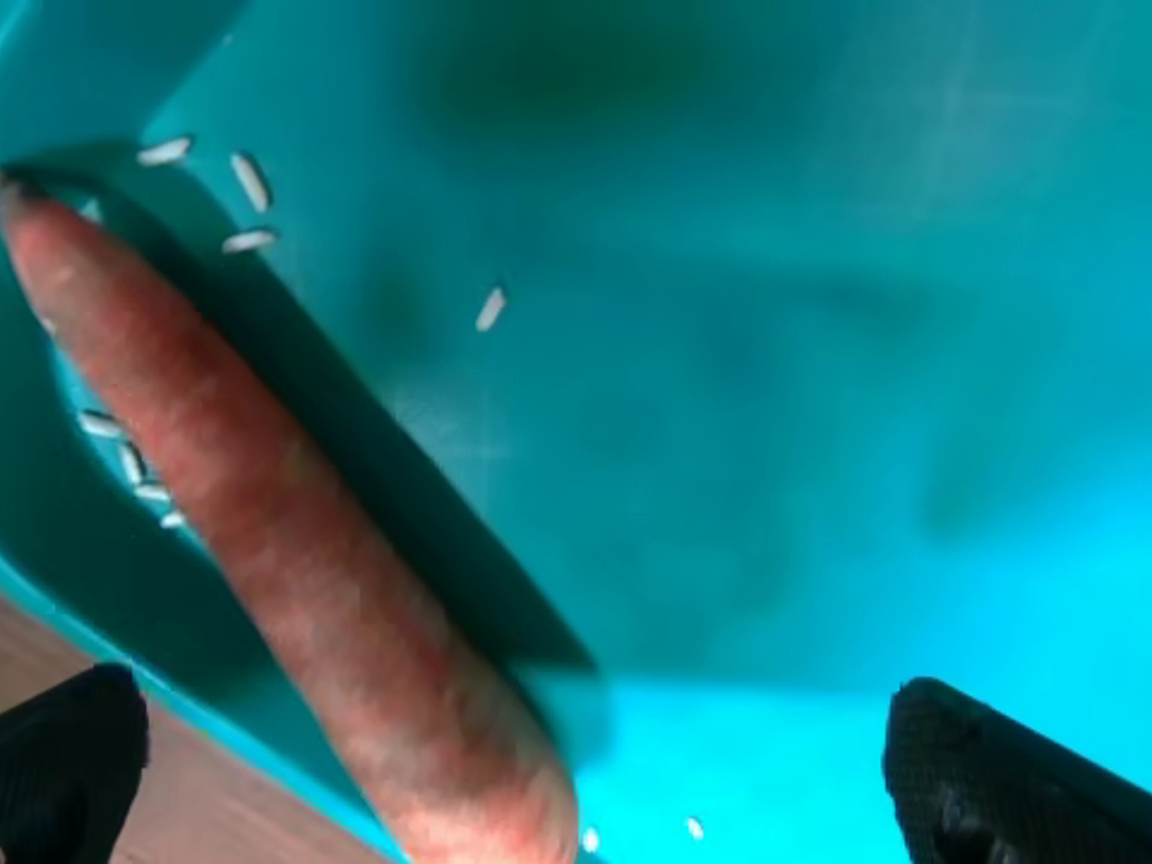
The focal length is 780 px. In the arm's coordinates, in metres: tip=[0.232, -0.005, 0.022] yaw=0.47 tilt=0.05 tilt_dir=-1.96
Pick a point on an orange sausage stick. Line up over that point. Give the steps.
Orange sausage stick: at (301, 553)
Going straight down, the gripper lands at: (519, 562)
Offset right in the image: about -0.026 m
Offset up in the image: about 0.014 m
Image right, in the arm's axes = (cos(yaw), sin(yaw)) = (cos(0.47), sin(0.47)) = (0.892, 0.453)
Image up, in the arm's axes = (-sin(yaw), cos(yaw)) = (-0.453, 0.892)
Move = offset right * image right + offset up * image up = -0.026 * (0.892, 0.453) + 0.014 * (-0.453, 0.892) = (-0.030, 0.001) m
Target = tip + move = (0.232, -0.005) + (-0.030, 0.001) = (0.202, -0.004) m
Distance to move = sqrt((-0.030)^2 + 0.001^2) = 0.030 m
Lined up already (within 0.02 m)? 0.030 >= 0.02, so no
